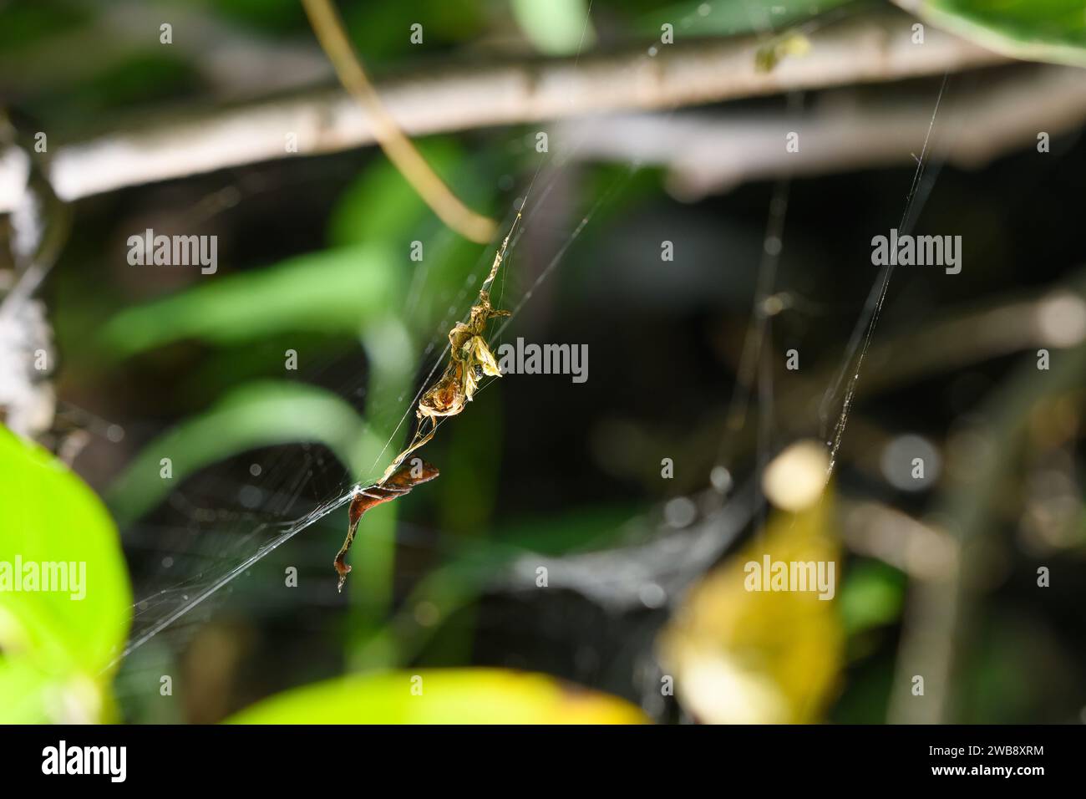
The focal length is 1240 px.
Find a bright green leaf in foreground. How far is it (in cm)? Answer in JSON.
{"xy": [442, 701], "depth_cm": 16.9}
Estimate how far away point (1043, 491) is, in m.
0.206
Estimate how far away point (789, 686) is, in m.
0.182
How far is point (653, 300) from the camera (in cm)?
22.4
